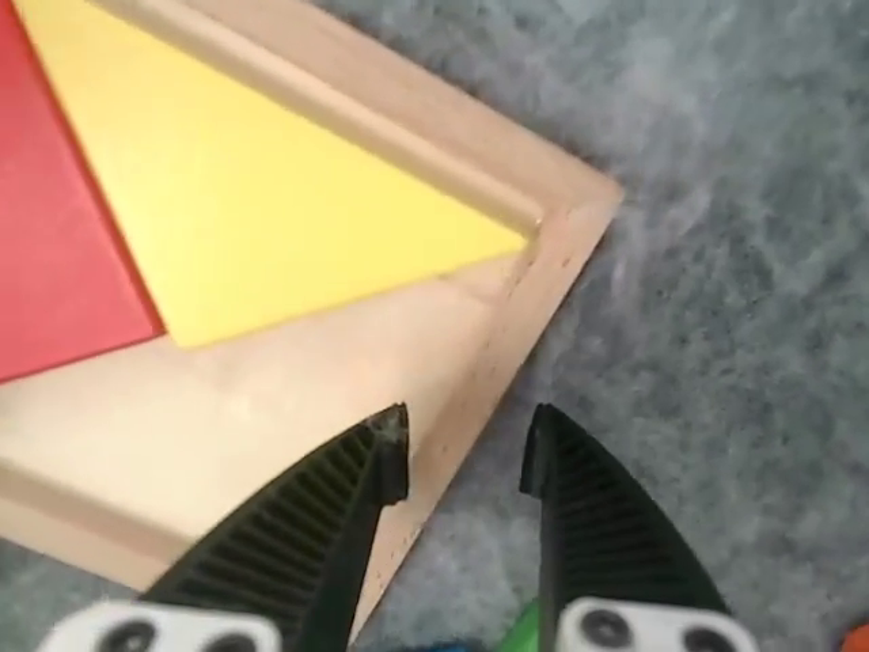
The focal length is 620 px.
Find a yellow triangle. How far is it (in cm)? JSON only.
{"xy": [258, 204], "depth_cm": 11.2}
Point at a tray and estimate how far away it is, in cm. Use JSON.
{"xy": [469, 129], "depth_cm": 10.9}
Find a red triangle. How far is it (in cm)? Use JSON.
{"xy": [56, 258], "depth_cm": 11.2}
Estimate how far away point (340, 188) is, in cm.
11.1
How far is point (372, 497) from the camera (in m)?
0.110
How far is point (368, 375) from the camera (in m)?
0.127
